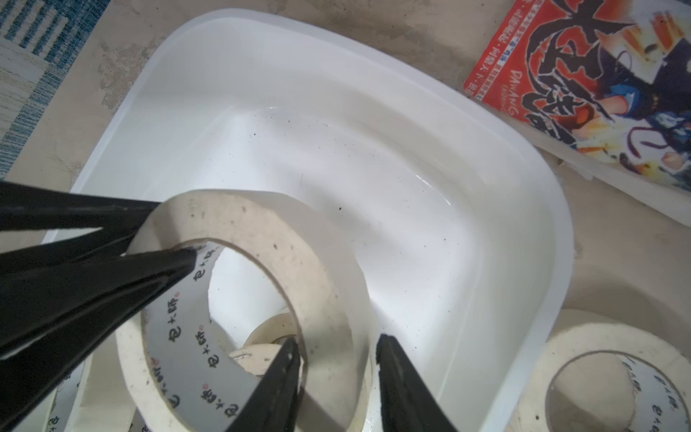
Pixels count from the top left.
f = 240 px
Q: is the red comic book located at 598,94 closer than 3 inches to the camera
A: no
Q: Do you think pixel 409,156 or the box located at 524,149 is closer to the camera? Answer in a sentence.
A: Pretty sure it's the box located at 524,149.
Q: What's the depth to pixel 472,216? Tell me briefly.
A: About 8.3 inches from the camera.
